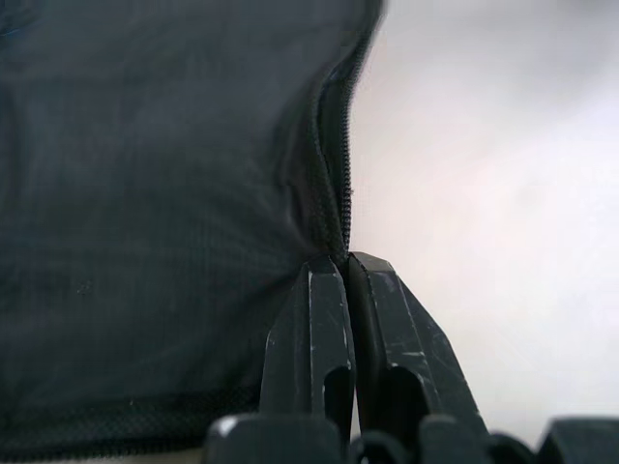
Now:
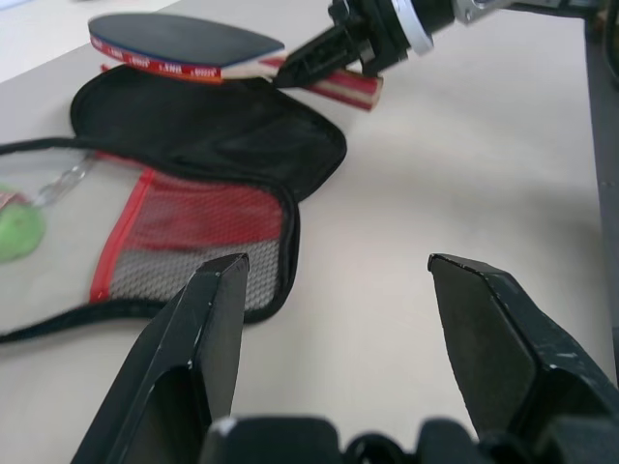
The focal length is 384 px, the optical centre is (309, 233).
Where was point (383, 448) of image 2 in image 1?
on the gripper
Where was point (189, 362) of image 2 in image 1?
on the gripper
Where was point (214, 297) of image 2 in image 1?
on the gripper
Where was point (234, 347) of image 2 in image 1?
on the gripper
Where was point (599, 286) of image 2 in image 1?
out of view
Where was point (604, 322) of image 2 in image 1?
out of view
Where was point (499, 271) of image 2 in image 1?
on the gripper
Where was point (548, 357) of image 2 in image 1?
on the gripper
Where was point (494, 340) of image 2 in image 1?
on the gripper
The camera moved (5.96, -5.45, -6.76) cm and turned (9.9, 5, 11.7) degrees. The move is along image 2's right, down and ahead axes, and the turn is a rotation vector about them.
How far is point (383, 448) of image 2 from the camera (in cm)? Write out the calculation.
Same point in image 1: it moves with the camera, so can't triangulate
Depth by eye ≈ 5.8 cm
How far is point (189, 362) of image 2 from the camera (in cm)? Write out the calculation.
Same point in image 1: it moves with the camera, so can't triangulate
Depth by eye ≈ 6.0 cm
